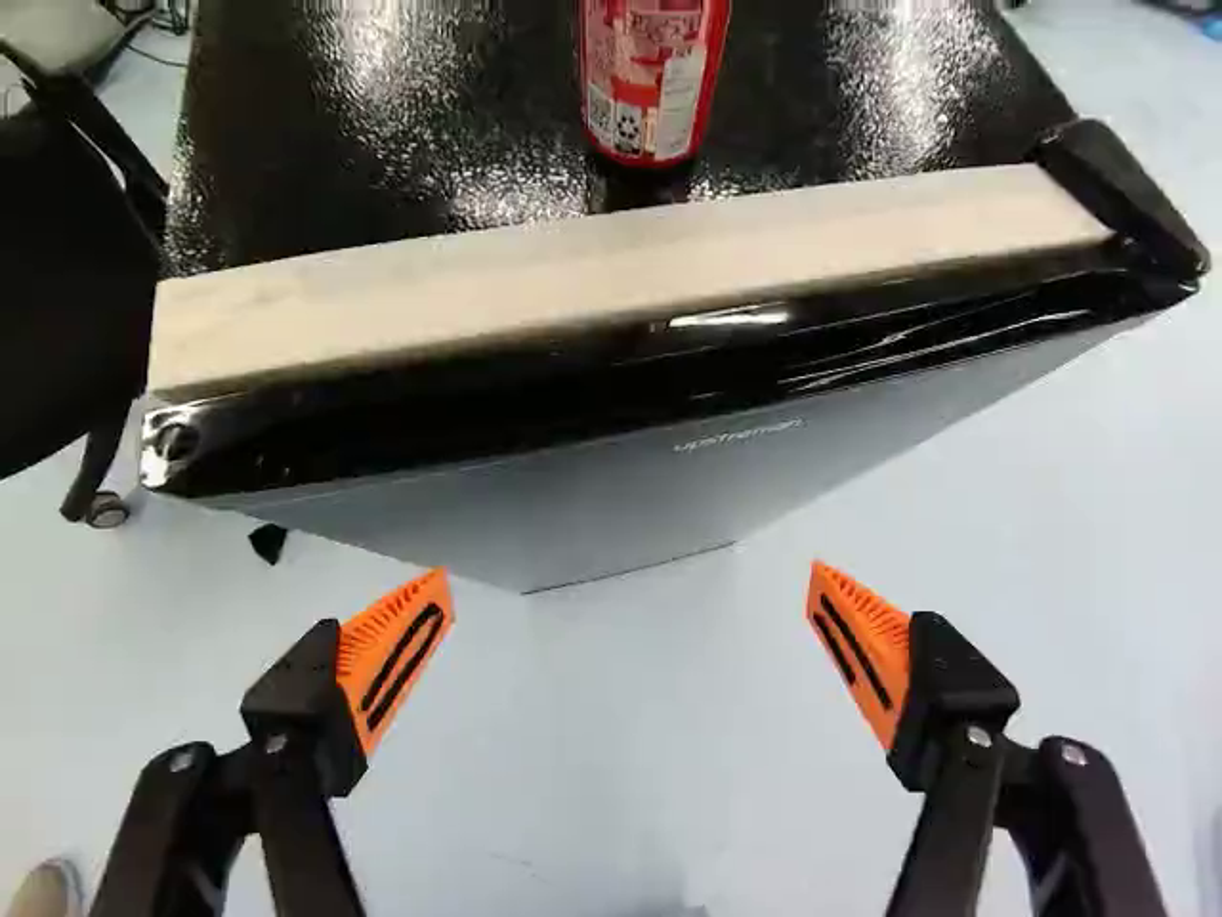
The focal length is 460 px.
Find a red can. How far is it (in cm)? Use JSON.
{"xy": [652, 52], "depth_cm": 16.2}
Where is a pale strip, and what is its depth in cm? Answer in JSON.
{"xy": [413, 297], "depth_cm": 18.1}
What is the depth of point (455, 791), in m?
0.816
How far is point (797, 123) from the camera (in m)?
0.229
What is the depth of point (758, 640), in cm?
92.7
